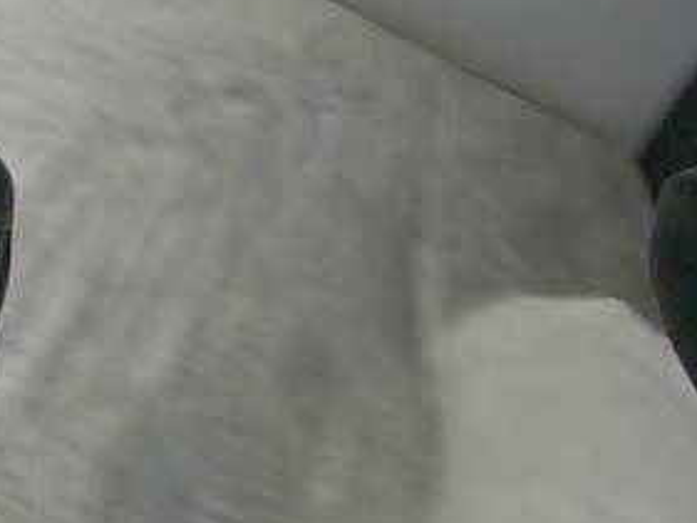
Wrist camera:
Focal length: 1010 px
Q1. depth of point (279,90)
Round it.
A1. 42 inches.

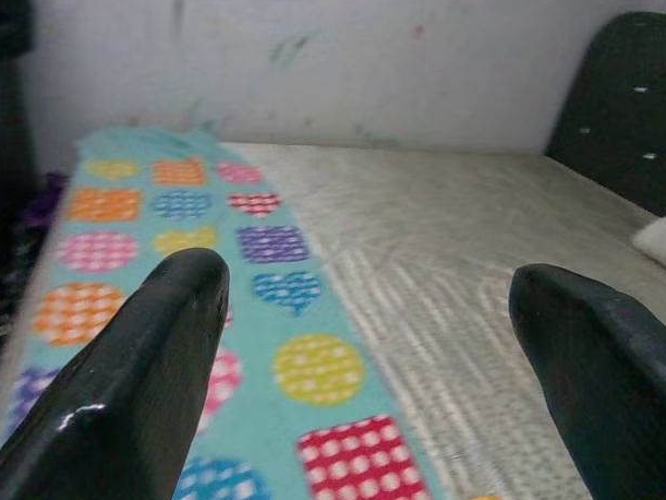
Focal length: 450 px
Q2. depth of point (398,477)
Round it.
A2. 20 inches.

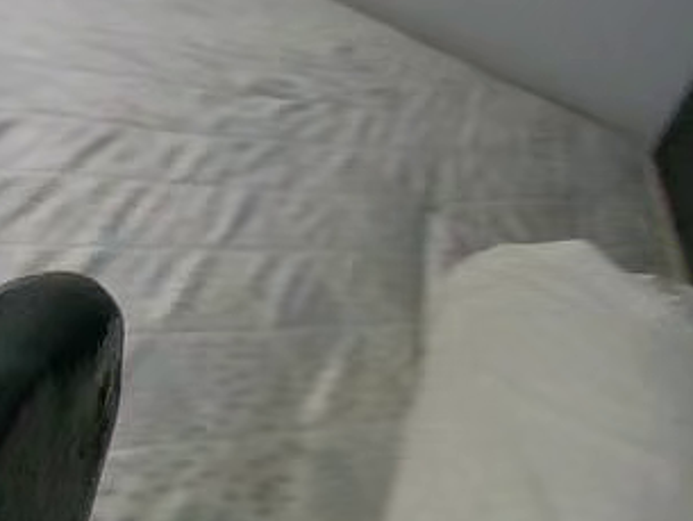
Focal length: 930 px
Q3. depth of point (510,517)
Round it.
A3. 17 inches.

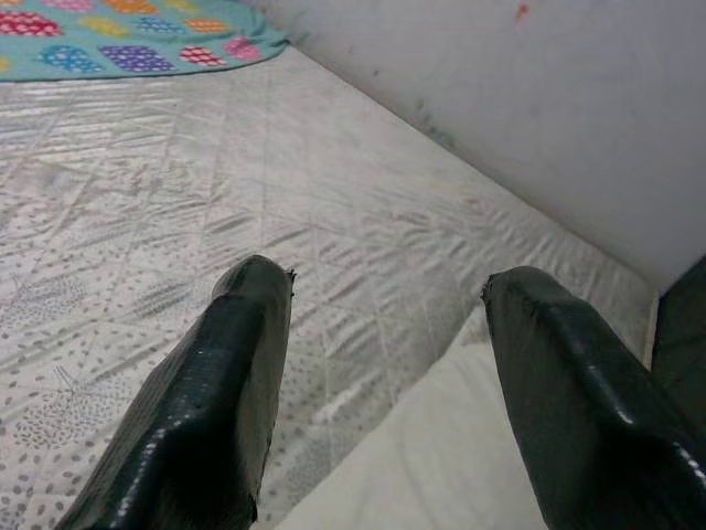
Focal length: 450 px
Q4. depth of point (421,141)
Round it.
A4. 50 inches.

